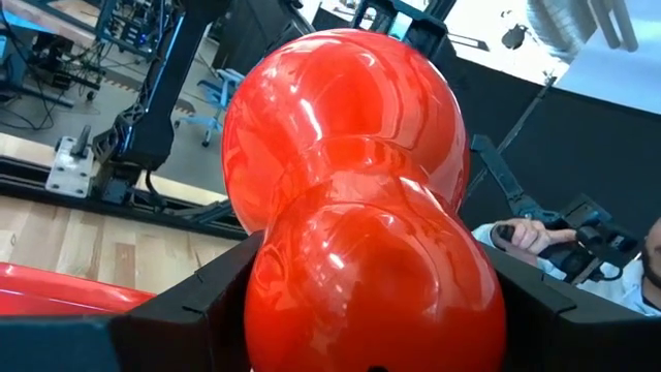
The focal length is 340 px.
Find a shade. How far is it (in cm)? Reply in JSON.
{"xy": [351, 196], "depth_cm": 7.6}
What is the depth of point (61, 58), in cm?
257.4
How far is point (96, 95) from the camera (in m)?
2.85
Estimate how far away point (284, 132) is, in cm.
10.8
